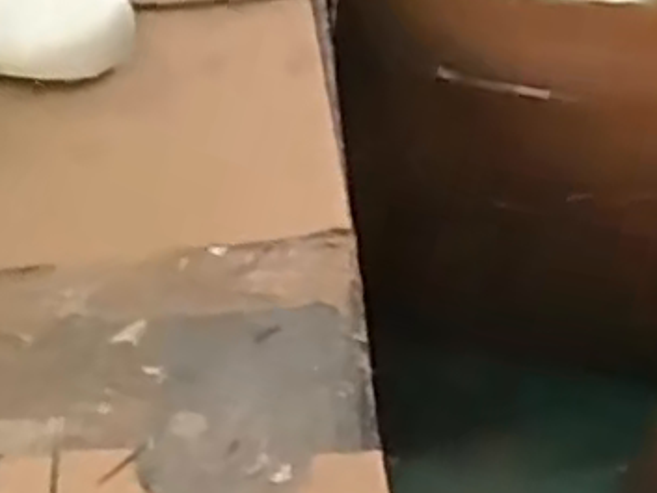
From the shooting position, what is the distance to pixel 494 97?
1.469 meters

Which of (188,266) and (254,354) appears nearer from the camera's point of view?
(254,354)

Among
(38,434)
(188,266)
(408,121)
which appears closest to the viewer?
(38,434)

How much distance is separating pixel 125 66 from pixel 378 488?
1.897 feet

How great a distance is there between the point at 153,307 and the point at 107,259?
3.27 inches

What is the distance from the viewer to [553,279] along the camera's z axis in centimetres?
166.7

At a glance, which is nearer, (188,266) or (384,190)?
(188,266)

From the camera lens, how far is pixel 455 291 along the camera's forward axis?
172.2cm

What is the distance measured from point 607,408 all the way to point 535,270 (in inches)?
10.05

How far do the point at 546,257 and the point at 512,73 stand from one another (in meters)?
0.322

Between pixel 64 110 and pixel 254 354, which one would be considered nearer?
pixel 254 354

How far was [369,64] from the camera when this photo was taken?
1.528 meters

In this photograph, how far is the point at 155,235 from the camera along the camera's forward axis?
1012 mm

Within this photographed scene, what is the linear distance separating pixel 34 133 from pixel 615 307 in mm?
925

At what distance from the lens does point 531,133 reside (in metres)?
1.487

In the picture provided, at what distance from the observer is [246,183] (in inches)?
41.42

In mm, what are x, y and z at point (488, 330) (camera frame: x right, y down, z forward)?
(239, 128, 1735)

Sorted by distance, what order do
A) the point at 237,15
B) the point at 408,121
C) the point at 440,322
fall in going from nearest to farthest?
the point at 237,15 → the point at 408,121 → the point at 440,322

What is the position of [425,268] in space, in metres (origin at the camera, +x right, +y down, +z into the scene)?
(0.142, 0.035, 1.711)

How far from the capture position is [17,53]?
1.155 meters

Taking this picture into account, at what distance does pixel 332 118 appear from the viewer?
113.3 cm

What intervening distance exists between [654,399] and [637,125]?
503 millimetres

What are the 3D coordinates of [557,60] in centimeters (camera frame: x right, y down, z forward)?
(26.3, -21.4, 139.0)
